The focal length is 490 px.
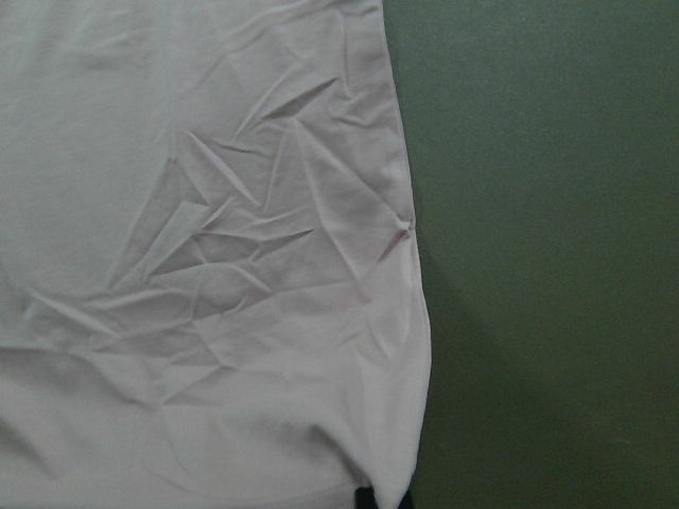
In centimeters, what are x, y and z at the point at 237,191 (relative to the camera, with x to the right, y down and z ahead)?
(-5.0, -3.0, 23.9)

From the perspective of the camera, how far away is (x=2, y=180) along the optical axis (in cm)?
26.2

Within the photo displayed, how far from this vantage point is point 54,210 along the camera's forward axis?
0.835 ft

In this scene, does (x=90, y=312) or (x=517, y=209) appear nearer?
(x=517, y=209)

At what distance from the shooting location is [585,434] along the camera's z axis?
0.203 m

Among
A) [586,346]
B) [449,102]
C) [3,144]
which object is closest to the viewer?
[586,346]

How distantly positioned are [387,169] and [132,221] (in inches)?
5.11

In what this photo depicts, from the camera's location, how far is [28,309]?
252 millimetres

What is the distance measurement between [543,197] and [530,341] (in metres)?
0.063

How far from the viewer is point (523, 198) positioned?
21.6cm

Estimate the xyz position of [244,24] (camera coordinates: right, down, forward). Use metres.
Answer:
(-0.049, -0.115, 0.248)

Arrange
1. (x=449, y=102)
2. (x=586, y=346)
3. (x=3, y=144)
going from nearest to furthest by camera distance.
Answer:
(x=586, y=346) < (x=449, y=102) < (x=3, y=144)

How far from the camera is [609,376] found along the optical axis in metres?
0.203

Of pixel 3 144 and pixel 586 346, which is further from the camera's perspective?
pixel 3 144

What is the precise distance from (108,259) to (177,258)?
0.037m

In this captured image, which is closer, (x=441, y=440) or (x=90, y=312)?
(x=441, y=440)

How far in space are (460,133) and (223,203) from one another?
0.117m

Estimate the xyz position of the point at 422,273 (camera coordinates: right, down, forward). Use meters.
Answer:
(0.037, 0.009, 0.221)

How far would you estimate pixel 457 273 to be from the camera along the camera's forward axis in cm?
21.8

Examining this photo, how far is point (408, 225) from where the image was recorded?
0.734 ft

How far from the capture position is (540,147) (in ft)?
0.713

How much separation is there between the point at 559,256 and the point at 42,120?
10.55 inches

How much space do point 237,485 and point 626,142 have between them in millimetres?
223
